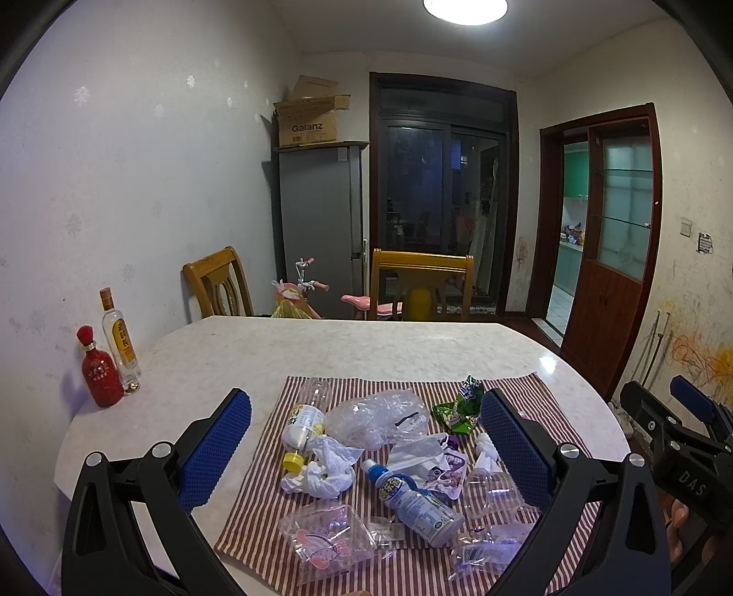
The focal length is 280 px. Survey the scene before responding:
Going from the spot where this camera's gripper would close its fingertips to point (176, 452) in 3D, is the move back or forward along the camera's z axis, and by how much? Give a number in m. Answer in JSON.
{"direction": "back", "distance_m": 0.065}

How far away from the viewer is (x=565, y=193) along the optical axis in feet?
7.83

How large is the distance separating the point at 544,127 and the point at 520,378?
2983 millimetres

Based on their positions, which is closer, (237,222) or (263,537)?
(263,537)

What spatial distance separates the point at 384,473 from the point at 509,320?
2899 millimetres

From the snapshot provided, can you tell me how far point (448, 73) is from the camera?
6.425ft

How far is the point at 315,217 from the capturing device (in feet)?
6.27

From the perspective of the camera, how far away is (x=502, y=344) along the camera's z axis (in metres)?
0.79

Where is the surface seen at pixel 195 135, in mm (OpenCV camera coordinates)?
(-727, -747, 876)

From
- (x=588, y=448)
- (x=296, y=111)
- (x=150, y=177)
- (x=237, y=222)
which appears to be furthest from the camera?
(x=296, y=111)

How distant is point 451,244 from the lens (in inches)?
116.29

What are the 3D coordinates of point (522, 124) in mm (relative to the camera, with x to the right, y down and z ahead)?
(1619, -1922, 2115)

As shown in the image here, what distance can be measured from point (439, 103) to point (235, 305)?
104.98 inches

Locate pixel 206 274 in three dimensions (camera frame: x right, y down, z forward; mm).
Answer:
(-676, -149, 1061)

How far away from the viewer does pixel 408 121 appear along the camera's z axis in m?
2.32

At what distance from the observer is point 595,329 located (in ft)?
5.45

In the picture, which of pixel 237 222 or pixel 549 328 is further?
pixel 549 328

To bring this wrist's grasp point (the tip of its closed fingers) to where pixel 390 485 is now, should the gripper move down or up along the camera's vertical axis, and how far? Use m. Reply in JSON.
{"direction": "down", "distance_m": 0.200}

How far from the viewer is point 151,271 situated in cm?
76.6

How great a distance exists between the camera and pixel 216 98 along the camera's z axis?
937mm

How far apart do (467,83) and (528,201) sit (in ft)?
4.56

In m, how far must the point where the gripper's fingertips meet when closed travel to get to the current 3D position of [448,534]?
0.28

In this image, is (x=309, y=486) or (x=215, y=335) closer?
(x=309, y=486)

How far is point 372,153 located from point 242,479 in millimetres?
2664

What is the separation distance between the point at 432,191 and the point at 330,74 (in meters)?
1.62

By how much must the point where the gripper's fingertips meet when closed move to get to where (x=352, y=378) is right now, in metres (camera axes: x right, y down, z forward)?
(-0.029, 0.124, 0.513)

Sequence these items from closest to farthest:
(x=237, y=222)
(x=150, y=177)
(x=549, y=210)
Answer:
1. (x=150, y=177)
2. (x=237, y=222)
3. (x=549, y=210)
